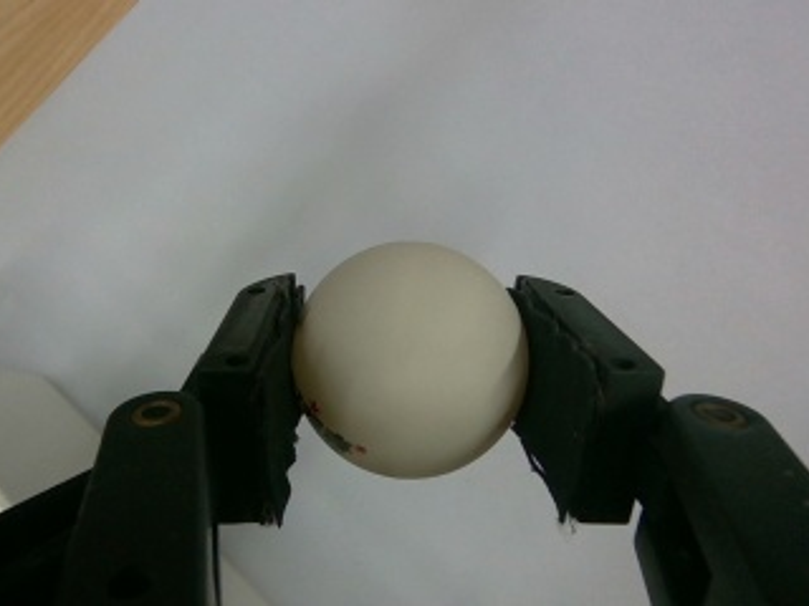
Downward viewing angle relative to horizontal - 79 degrees
